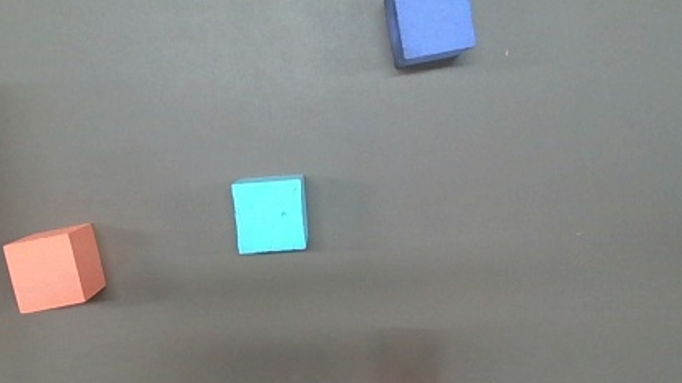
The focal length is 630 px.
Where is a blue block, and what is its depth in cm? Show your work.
Pixel: (428, 10)
Endpoints: (389, 28), (470, 11)
Size in pixels = √((470 - 389)² + (28 - 11)²) = 83 px
True size ≈ 6.5 cm
Distance = focal length × true size / size in pixels = 630 × 6.5 / 83 = 49.3 cm
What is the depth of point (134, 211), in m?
0.593
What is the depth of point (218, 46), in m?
0.566
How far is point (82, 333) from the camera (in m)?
0.615
